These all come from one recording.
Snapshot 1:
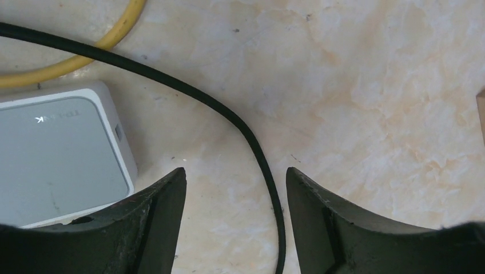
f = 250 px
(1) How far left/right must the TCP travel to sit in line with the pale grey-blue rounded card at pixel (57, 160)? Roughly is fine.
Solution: 0.09 metres to the left
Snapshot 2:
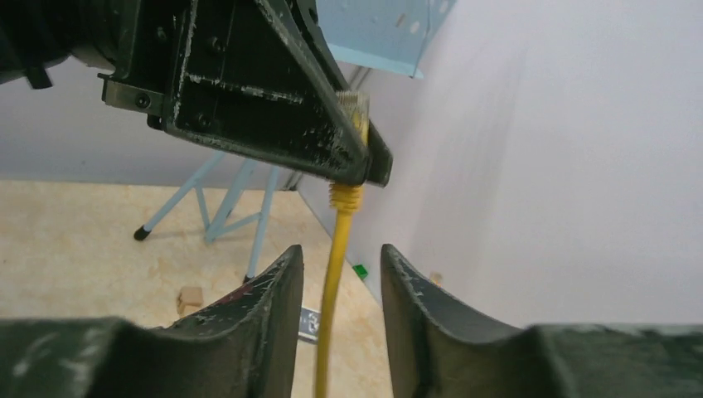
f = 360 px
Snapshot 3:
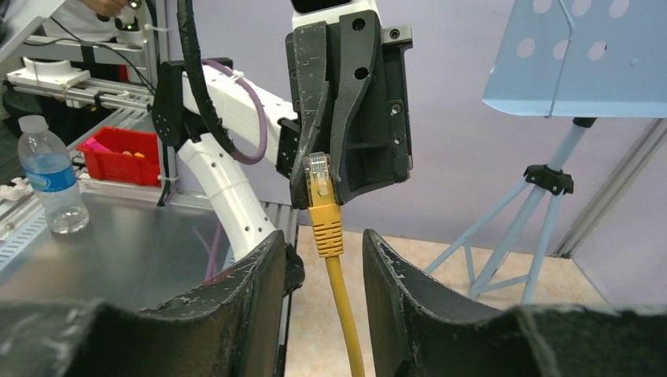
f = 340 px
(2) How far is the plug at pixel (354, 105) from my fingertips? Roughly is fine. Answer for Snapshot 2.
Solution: 0.06 metres
